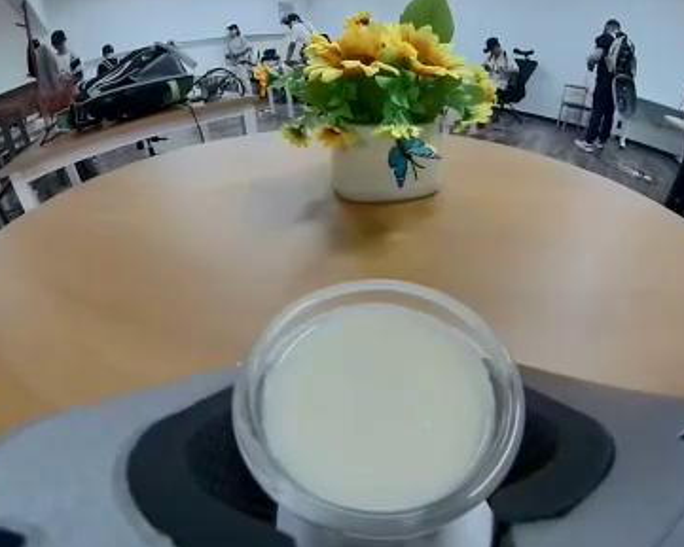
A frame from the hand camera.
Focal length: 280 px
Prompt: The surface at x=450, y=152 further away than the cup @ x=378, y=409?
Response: Yes.

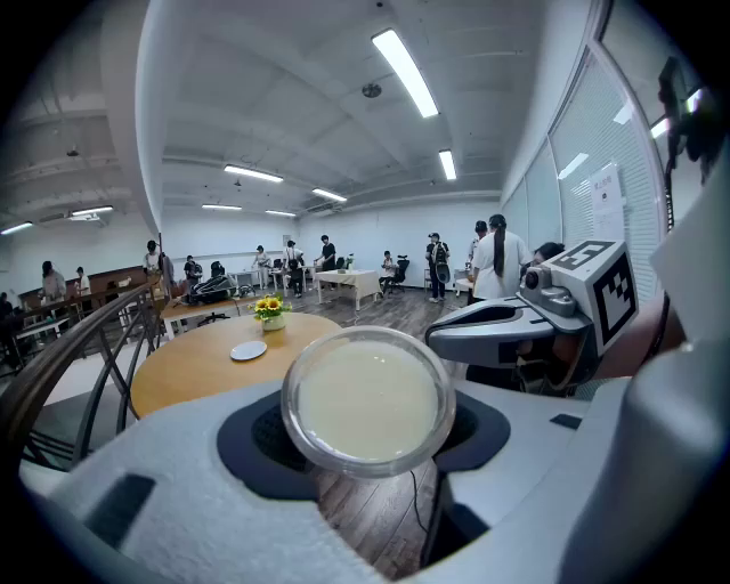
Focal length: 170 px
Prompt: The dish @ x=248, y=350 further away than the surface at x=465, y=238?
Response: No.

